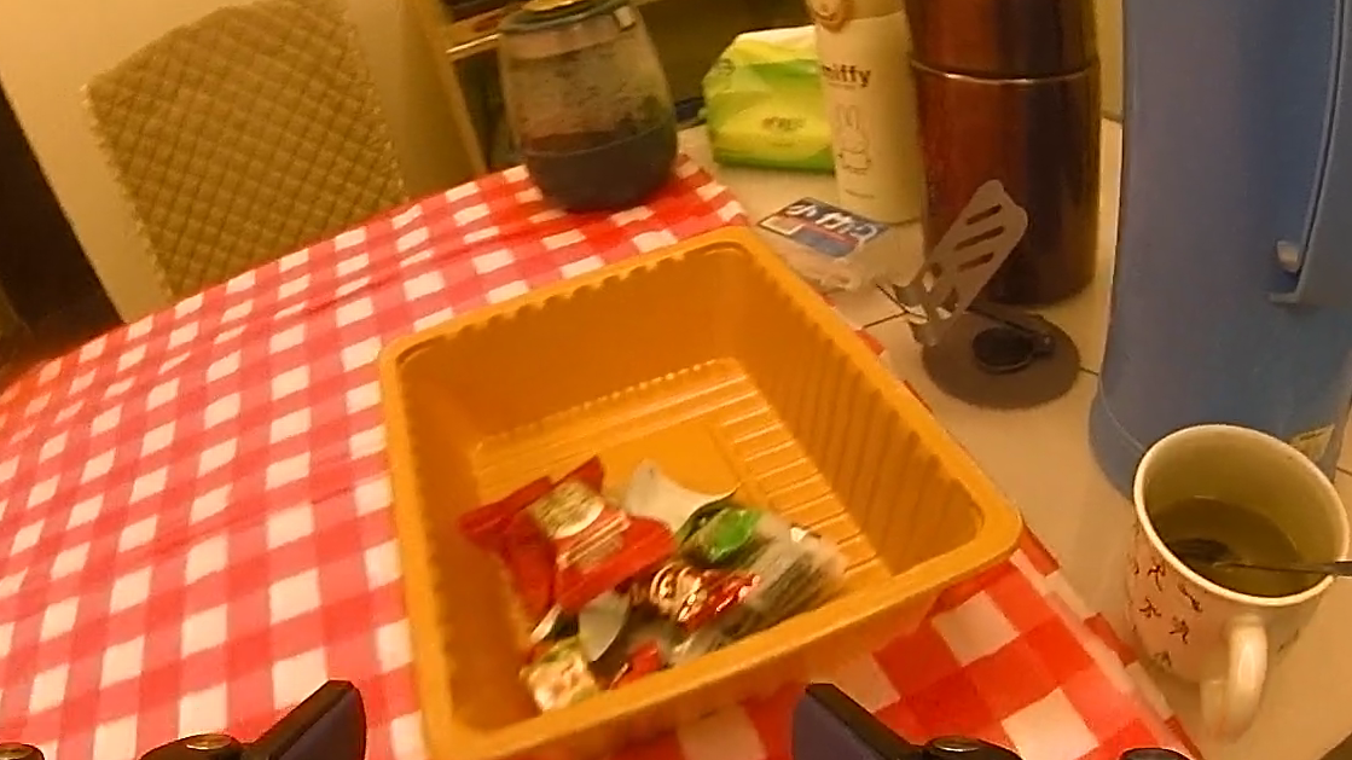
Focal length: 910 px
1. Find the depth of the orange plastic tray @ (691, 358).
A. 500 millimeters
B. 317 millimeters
A
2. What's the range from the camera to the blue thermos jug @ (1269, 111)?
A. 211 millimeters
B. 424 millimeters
A
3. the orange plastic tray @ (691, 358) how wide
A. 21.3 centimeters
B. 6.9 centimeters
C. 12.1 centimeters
A
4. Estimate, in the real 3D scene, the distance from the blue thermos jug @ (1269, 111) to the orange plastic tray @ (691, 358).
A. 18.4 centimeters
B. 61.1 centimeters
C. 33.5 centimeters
C
